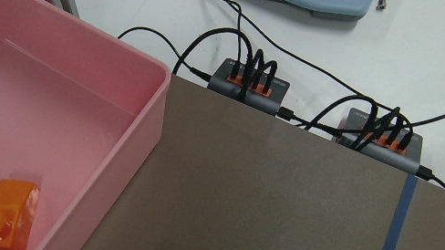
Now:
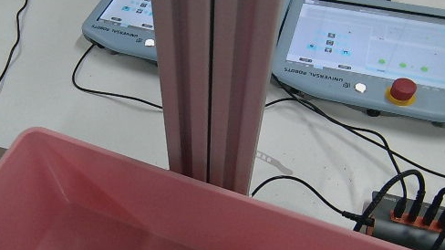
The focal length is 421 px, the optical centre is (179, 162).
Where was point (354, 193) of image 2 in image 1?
[215, 59]
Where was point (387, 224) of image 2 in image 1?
[221, 82]
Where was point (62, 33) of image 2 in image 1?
out of view
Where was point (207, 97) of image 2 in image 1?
out of view
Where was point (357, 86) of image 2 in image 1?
out of view
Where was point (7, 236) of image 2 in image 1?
out of view
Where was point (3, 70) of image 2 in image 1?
out of view
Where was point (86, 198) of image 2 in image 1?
out of view
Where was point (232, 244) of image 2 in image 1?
[46, 48]
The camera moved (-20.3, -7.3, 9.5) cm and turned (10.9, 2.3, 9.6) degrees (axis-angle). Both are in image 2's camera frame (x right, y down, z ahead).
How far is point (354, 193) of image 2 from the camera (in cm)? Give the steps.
Match in image 1: (215, 59)
Lens distortion: small
Corrected for the turn = (215, 59) rotated by (-10.9, -2.3, -9.6) degrees = (187, 138)
Disparity in x = 187 − 354 = -167 px
Pixels from centre = 187 − 179 = 8 px
Depth = (focal length × move right − pixels from centre × move ahead) / disparity = (421 × (-20.3) − 8 × 9.5) / (-167) = (-8546.3 − 76) / (-167) = -8622.3 / (-167) = 51.6 cm
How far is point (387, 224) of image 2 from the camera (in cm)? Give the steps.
Match in image 1: (221, 82)
Lens distortion: small
Corrected for the turn = (221, 82) rotated by (-10.9, -2.3, -9.6) degrees = (196, 158)
Disparity in x = 196 − 387 = -191 px
Pixels from centre = 196 − 179 = 17 px
Depth = (focal length × move right − pixels from centre × move ahead) / disparity = (421 × (-20.3) − 17 × 9.5) / (-191) = (-8546.3 − 161.5) / (-191) = -8707.8 / (-191) = 45.6 cm
